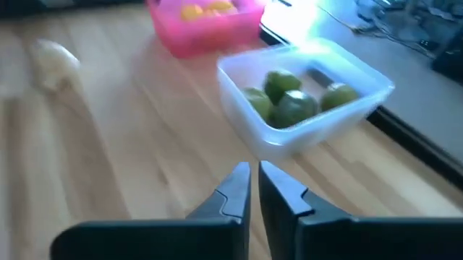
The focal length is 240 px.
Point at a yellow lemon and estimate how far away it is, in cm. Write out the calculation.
Location: (192, 10)
Endpoints: (181, 12), (202, 12)
Size in pixels = 202 − 181 = 21 px
Physical size ≈ 3.7 cm
Depth = focal length × physical size / size in pixels = 240 × 3.7 / 21 = 42.3 cm
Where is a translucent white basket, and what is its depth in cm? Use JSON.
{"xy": [320, 56], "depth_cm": 35.0}
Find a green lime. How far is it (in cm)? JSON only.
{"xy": [296, 108], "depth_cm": 26.1}
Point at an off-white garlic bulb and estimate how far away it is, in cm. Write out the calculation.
Location: (56, 63)
Endpoints: (51, 41), (62, 86)
Size in pixels = √((62 − 51)² + (86 − 41)²) = 46 px
Physical size ≈ 5.8 cm
Depth = focal length × physical size / size in pixels = 240 × 5.8 / 46 = 30.3 cm
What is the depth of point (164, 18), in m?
0.34
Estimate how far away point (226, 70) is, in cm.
28.2
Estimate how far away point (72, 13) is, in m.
0.45
